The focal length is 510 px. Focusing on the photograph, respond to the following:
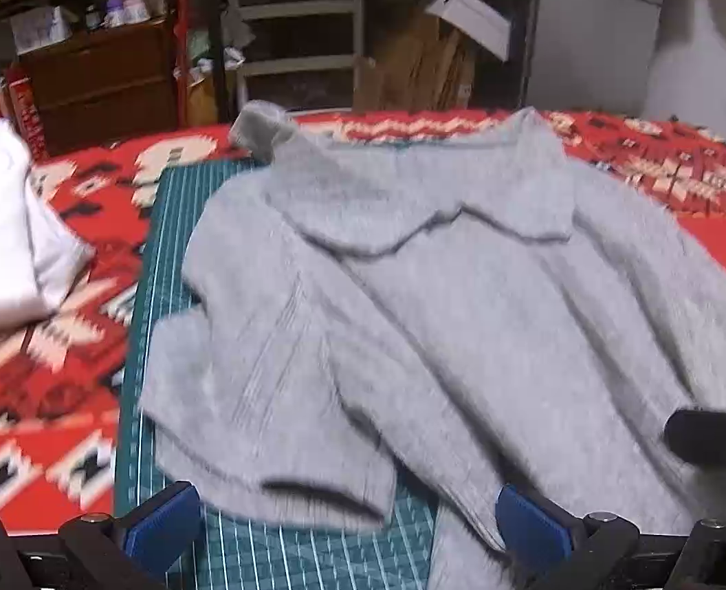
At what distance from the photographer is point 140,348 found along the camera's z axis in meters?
0.220

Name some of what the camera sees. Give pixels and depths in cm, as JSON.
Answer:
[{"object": "cuff", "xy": [324, 496], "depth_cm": 16.2}, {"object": "green cutting mat", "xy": [282, 570], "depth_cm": 14.4}, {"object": "fuzzy grey sweater", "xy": [455, 302], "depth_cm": 24.5}]

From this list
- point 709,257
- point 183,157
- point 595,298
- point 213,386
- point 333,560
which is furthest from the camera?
point 183,157

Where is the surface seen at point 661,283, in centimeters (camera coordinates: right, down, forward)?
(17.2, -1.2, 26.1)

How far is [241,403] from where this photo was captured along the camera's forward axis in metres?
0.187

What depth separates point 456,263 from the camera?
269 millimetres

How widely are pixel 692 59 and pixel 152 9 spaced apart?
1.795m

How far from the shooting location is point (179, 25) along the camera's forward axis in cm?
132.4

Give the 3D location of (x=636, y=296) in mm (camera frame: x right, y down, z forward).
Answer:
(153, -4, 258)

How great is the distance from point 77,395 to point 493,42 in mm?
1655

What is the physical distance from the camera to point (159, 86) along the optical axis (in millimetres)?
1434

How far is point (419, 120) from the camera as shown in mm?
463

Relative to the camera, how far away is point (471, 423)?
0.190m

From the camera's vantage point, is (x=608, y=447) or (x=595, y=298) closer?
(x=608, y=447)

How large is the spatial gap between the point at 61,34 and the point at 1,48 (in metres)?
0.447

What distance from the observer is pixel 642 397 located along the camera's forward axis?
0.199 meters

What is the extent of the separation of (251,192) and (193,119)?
1371 mm

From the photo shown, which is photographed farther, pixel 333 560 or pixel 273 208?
pixel 273 208
